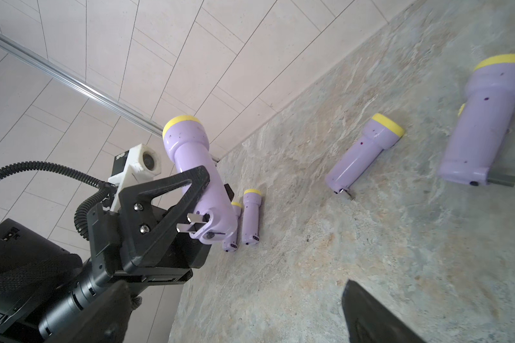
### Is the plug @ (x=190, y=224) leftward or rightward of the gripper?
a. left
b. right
a

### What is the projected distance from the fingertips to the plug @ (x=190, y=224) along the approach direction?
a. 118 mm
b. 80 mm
b

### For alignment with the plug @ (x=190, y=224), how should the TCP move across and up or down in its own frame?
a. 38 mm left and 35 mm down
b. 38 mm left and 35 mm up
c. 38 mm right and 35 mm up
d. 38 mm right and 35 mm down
a

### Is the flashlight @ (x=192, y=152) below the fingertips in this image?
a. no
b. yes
a

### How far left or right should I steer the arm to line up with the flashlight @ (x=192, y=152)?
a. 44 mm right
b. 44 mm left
b

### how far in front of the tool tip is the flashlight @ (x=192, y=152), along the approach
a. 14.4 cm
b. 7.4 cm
a

